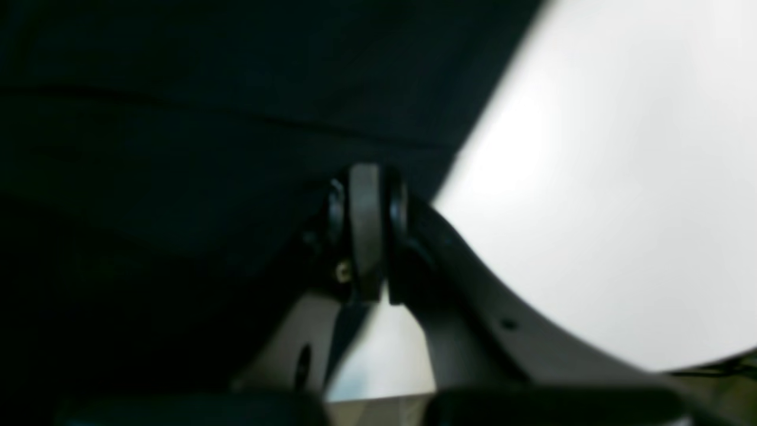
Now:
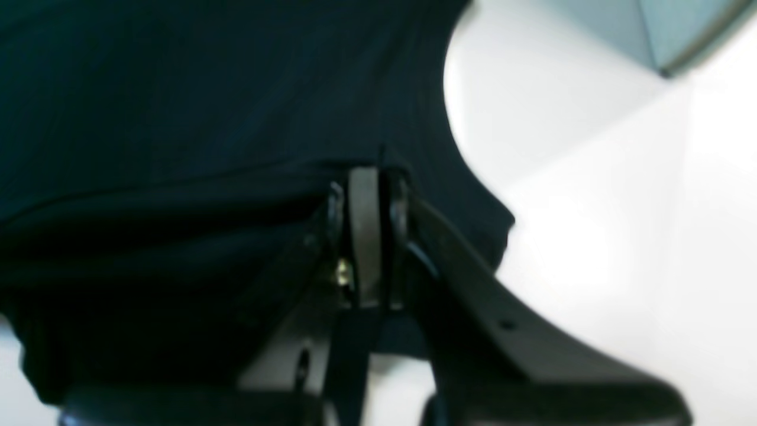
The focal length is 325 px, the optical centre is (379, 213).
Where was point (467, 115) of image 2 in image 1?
out of view
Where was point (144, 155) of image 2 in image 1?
out of view
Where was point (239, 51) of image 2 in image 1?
out of view
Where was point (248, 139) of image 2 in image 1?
out of view
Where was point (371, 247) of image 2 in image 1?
moved
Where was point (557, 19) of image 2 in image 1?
out of view
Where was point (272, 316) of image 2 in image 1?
on the gripper
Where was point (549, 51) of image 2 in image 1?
out of view
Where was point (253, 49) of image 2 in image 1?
out of view
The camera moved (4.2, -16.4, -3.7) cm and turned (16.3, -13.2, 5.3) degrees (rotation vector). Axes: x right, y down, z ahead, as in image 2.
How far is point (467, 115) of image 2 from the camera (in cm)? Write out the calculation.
Match in image 1: out of view, so can't triangulate
Estimated depth ~ 21.2 cm
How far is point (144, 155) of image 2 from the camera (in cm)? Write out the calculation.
Match in image 1: out of view, so can't triangulate
Estimated depth ~ 20.5 cm
